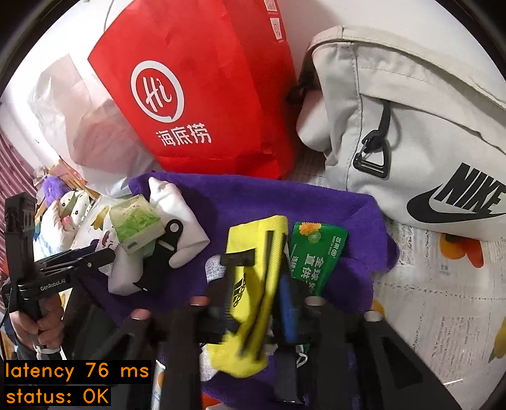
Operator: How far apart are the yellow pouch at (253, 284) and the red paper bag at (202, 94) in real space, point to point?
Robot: 0.16 m
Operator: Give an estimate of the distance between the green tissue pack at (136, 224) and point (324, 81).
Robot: 0.22 m
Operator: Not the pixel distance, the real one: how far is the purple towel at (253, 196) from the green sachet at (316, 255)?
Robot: 0.10 m
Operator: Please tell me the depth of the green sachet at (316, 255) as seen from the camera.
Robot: 0.16 m
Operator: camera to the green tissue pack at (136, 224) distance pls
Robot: 0.18 m
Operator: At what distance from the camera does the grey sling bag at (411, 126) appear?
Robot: 0.10 m
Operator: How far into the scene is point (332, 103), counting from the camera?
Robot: 0.14 m
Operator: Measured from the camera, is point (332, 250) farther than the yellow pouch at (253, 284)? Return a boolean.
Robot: True
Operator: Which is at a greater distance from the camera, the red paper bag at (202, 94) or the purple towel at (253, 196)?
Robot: The purple towel
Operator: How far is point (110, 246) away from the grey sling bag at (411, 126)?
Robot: 0.33 m
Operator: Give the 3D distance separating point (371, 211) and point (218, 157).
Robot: 0.17 m
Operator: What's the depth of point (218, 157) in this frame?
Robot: 0.22 m
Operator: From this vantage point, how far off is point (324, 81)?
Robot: 0.13 m
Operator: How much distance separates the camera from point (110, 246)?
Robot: 0.19 m
